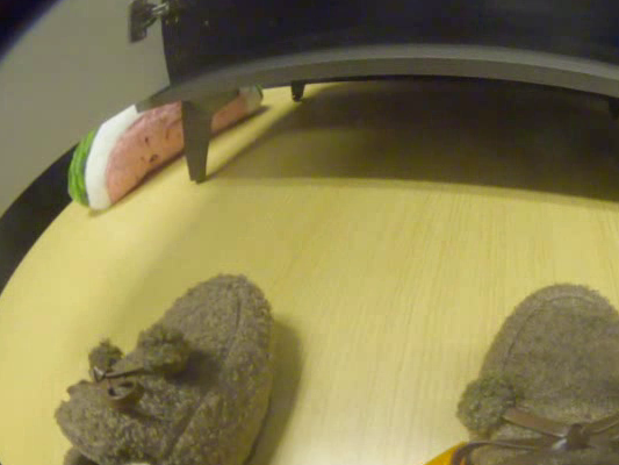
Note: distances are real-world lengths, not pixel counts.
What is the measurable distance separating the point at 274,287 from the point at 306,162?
17.4 centimetres

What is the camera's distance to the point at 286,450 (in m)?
0.165

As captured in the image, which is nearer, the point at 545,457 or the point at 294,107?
the point at 545,457

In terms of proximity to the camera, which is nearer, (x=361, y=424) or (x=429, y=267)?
(x=361, y=424)

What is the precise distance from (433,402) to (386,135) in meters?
0.323

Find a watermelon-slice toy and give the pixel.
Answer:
(136, 148)

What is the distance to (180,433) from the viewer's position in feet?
0.418

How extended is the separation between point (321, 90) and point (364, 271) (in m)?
0.443

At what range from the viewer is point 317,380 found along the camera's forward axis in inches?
7.56

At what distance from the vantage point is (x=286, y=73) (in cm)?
26.8

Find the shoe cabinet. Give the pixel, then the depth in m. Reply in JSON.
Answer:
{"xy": [455, 61], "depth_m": 0.217}

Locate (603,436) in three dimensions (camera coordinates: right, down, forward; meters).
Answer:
(0.087, 0.073, 0.073)

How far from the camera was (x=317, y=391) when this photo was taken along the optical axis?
0.187 meters

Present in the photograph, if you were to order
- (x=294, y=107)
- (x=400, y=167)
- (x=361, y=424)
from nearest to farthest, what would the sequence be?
1. (x=361, y=424)
2. (x=400, y=167)
3. (x=294, y=107)

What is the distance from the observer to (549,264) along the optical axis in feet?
0.694

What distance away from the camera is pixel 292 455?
6.37 inches

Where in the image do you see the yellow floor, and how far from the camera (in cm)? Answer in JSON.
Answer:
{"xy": [432, 217], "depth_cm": 27.3}

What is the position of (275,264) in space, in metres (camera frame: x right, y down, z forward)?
(-0.025, 0.025, 0.272)

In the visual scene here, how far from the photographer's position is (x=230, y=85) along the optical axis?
287mm

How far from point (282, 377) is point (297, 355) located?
0.057 feet
